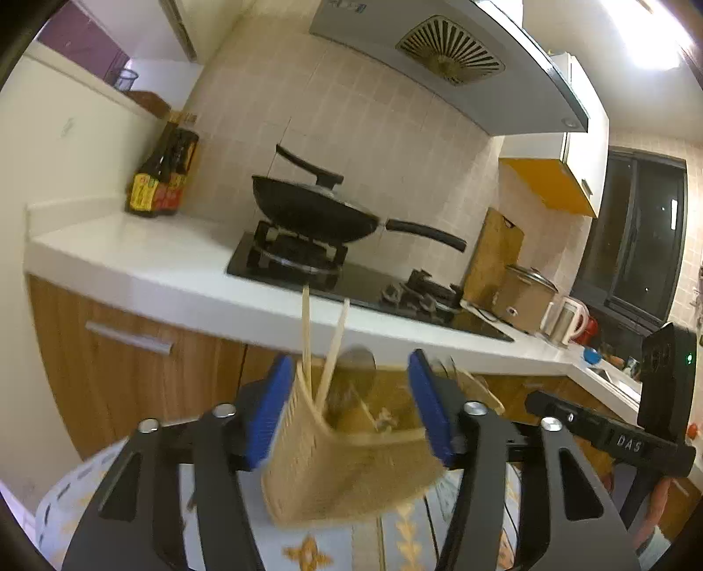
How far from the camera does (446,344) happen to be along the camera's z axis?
43.9 centimetres

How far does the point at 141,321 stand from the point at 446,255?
43.19 inches

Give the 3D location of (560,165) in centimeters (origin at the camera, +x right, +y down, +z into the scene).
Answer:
(84.0, -50.2, 75.0)

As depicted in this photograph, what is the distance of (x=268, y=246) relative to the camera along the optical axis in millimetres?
592

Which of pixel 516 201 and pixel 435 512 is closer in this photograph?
pixel 435 512

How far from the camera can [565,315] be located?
2.996 feet

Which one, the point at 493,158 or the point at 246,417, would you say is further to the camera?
the point at 493,158

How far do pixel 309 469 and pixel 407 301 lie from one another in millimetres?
516

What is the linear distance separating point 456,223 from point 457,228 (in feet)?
0.071

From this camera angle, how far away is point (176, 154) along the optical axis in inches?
21.34

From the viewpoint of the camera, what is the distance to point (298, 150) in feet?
2.598

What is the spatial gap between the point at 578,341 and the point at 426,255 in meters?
1.058

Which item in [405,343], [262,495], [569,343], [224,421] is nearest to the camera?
[224,421]

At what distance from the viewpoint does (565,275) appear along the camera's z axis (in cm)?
118.8

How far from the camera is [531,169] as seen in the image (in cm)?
93.8

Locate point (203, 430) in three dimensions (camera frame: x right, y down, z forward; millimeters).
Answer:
(-46, 43, 66)

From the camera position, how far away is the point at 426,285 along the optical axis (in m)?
0.782

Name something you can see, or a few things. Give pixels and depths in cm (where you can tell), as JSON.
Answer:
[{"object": "lidded wok", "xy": [317, 211], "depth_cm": 49.7}, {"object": "kettle", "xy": [567, 321], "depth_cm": 90.9}, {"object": "cutting board", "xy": [494, 259], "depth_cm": 116.2}, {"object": "beige slatted utensil basket", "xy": [352, 470], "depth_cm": 13.9}, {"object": "metal spoon", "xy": [358, 365], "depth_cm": 19.7}, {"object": "range hood", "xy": [440, 57]}]
